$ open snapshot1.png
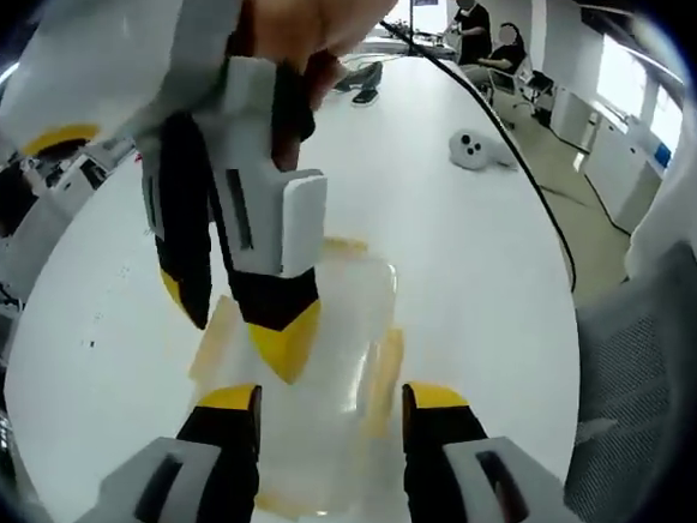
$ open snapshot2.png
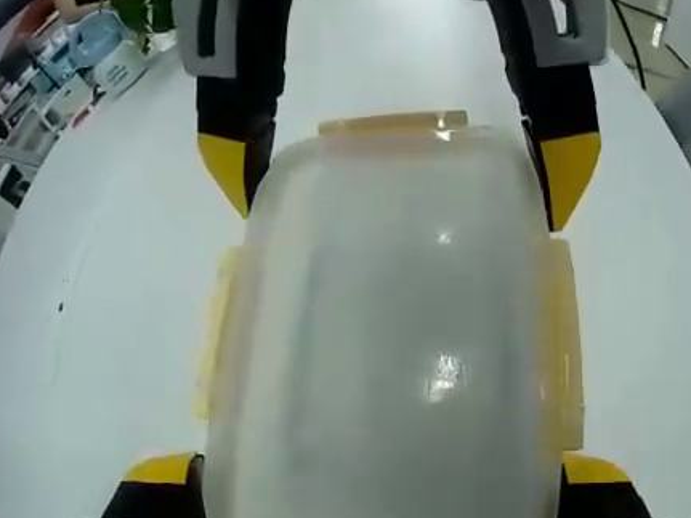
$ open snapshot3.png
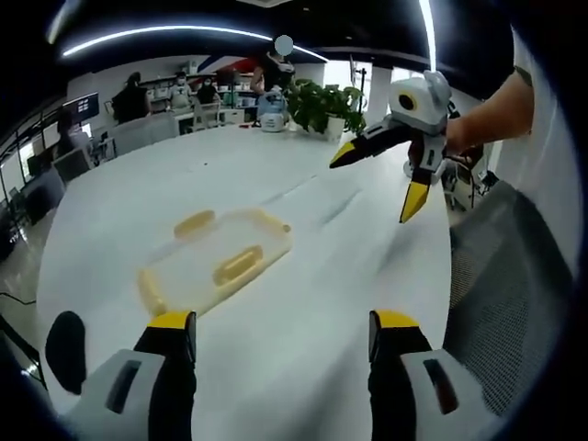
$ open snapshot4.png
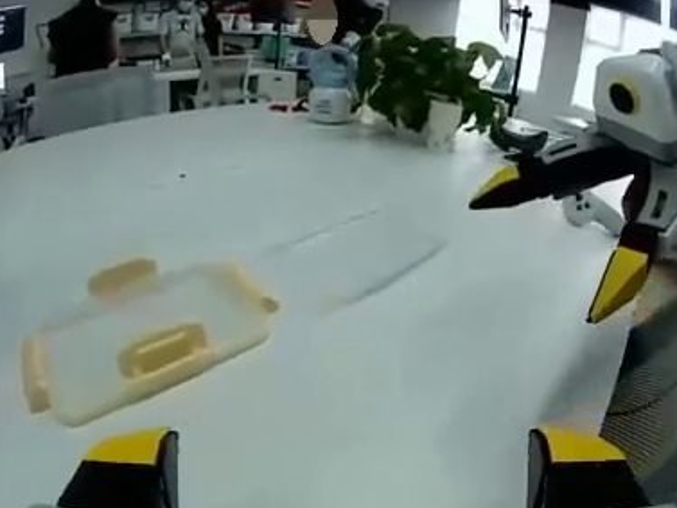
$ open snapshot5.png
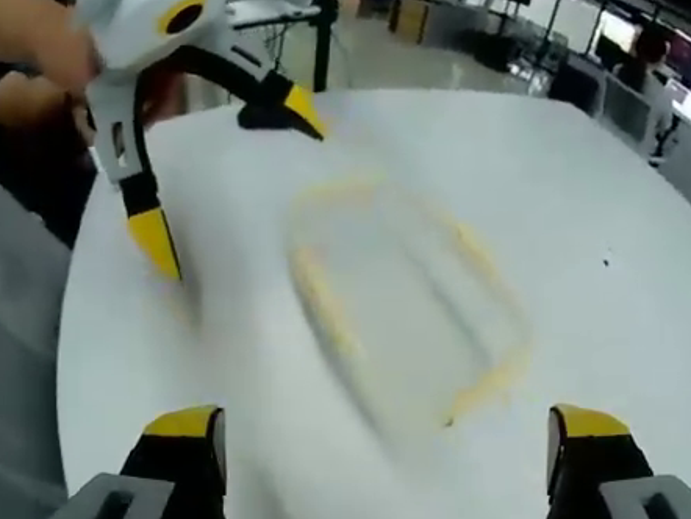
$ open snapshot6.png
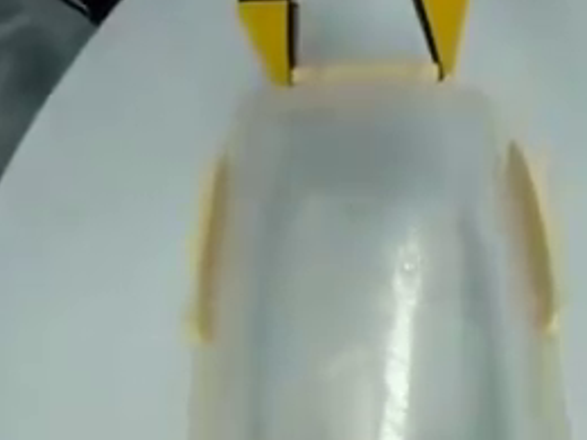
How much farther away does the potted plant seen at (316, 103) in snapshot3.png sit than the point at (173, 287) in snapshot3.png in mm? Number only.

511

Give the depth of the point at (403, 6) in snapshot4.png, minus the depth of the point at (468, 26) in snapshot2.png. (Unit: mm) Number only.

5436

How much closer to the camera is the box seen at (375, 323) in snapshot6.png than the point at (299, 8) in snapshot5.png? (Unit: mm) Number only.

293

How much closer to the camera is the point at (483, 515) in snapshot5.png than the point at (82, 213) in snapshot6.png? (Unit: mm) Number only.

120

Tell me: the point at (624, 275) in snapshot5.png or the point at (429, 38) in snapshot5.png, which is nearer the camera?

point at (624, 275) in snapshot5.png

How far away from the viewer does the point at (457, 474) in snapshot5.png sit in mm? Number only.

178

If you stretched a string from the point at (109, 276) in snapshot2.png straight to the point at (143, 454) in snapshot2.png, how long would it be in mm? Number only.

164

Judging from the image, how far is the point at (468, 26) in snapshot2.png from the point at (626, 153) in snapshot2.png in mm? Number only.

224

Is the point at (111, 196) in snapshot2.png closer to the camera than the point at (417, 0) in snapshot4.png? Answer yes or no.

yes

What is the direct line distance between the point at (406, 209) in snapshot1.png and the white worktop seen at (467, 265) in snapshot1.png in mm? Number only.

101

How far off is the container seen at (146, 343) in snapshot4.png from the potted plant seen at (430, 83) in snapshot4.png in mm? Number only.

759

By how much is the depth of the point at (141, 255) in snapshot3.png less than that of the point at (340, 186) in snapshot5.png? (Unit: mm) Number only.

161

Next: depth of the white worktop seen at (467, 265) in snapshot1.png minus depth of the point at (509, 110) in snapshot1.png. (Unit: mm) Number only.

-2273

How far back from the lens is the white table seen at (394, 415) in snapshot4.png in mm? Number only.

218

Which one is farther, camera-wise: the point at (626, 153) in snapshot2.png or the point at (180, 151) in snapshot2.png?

point at (180, 151) in snapshot2.png

